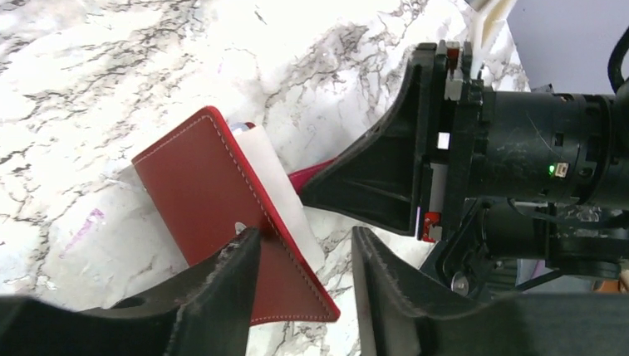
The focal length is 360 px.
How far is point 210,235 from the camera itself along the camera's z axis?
16.9cm

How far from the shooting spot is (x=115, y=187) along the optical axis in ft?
0.61

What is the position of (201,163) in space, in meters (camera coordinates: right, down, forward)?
(-0.048, -0.006, 0.154)

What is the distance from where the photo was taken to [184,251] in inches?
7.31

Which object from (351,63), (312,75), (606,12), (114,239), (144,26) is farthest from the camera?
(606,12)

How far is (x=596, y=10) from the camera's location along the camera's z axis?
469mm

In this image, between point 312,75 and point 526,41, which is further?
point 526,41

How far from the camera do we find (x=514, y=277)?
0.41m

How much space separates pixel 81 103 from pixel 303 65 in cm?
14.7

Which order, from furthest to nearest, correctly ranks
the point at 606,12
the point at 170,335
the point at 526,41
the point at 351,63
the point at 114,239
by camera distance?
the point at 526,41 > the point at 606,12 > the point at 351,63 > the point at 114,239 > the point at 170,335

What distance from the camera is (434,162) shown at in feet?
0.59

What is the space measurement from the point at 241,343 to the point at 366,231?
0.06 metres

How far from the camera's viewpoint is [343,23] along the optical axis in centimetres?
30.0

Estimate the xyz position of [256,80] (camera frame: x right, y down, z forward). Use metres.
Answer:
(-0.039, -0.065, 0.243)

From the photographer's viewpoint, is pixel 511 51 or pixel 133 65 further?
pixel 511 51

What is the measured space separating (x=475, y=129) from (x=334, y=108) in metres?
0.14

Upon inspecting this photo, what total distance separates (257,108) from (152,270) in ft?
0.39

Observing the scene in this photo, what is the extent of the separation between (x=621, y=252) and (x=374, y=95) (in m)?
0.23

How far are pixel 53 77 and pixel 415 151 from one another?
0.594ft

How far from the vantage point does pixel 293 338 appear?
238 mm

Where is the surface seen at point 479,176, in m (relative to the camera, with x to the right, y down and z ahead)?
(0.083, -0.001, 0.177)

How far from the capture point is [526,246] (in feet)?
1.13

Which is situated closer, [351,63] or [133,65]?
[133,65]
